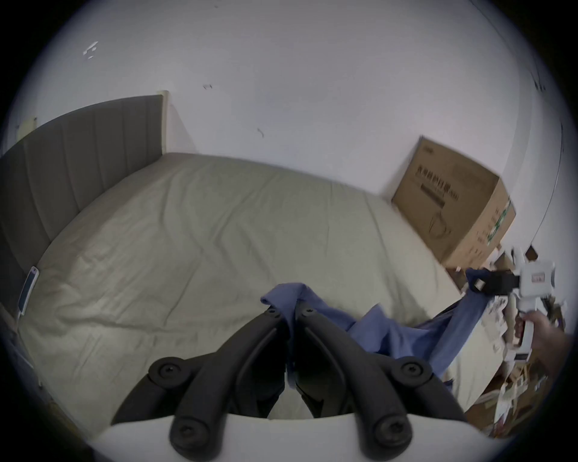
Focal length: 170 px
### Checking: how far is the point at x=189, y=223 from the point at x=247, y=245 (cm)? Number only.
17.2

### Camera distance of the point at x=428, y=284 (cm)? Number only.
45.0

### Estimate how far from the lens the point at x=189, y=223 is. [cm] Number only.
40.0

